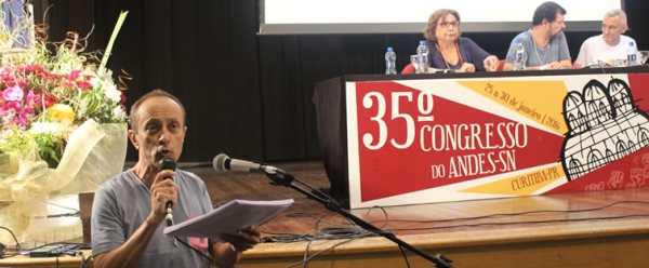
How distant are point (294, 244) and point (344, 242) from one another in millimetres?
166

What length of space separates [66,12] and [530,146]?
4.31m

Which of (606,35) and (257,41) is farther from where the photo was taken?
(257,41)

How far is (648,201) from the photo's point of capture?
112 inches

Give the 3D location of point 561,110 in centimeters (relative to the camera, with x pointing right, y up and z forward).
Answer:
(125, 12, 326)

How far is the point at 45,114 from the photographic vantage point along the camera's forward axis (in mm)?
2195

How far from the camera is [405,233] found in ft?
7.38

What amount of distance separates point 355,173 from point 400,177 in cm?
24

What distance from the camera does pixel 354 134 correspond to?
2984mm

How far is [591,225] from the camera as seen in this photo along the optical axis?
88.8 inches

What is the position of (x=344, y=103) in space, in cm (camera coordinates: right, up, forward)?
(10, 15, 303)

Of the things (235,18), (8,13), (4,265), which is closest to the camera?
(4,265)

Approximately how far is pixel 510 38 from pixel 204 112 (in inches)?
140

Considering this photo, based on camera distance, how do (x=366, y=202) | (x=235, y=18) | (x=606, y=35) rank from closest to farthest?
(x=366, y=202)
(x=606, y=35)
(x=235, y=18)

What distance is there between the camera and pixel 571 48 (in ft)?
24.2

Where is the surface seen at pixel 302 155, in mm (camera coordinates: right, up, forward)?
(-244, -232, 6797)

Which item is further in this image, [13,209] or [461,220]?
[461,220]

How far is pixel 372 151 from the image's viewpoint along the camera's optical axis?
3.01m

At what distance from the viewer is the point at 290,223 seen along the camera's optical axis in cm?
261

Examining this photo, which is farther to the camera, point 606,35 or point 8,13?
point 606,35

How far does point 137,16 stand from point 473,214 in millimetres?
4538

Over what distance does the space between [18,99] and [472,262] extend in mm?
1638

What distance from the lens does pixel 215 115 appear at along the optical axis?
21.2 ft
